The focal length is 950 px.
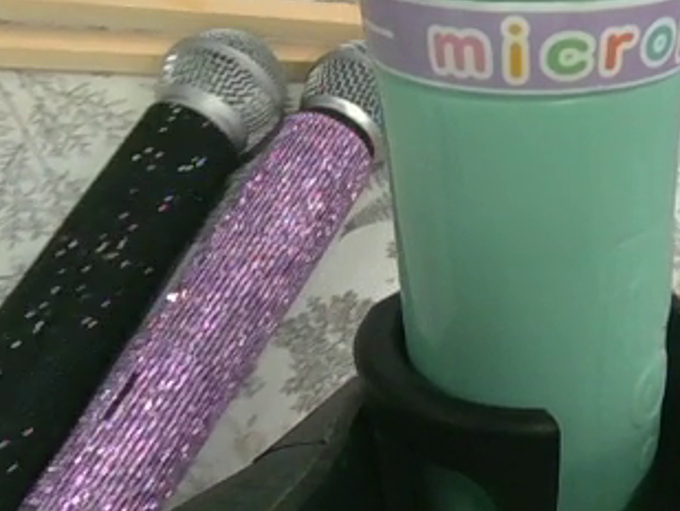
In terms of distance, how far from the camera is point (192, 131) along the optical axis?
0.376 m

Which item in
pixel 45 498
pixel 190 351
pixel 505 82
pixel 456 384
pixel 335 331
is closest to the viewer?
pixel 505 82

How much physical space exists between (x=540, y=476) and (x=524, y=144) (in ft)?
0.132

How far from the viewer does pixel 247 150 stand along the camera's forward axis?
0.391 meters

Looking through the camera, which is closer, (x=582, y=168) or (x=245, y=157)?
(x=582, y=168)

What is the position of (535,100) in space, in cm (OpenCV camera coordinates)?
(1.8, -1.5, 8.8)

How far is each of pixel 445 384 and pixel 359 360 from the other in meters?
0.015

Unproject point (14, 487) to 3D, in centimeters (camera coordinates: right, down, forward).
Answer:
(-9.5, 7.0, 30.9)

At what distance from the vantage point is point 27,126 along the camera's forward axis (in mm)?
411

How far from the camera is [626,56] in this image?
0.086 meters

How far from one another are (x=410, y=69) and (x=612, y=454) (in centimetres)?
5.3

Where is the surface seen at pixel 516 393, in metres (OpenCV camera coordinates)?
(0.020, 0.016, 0.107)

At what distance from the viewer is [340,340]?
1.277 feet

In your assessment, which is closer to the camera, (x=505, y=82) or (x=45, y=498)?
(x=505, y=82)

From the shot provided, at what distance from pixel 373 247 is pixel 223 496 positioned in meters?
0.318

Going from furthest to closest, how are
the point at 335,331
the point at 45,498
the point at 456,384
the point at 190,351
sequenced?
the point at 335,331, the point at 190,351, the point at 45,498, the point at 456,384

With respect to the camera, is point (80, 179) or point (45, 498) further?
point (80, 179)

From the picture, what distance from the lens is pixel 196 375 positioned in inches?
13.15

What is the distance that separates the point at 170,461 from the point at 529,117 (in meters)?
0.256

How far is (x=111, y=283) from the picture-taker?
0.342 metres

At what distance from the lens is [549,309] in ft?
0.330

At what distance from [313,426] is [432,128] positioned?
0.045 m

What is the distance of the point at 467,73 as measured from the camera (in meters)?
0.088
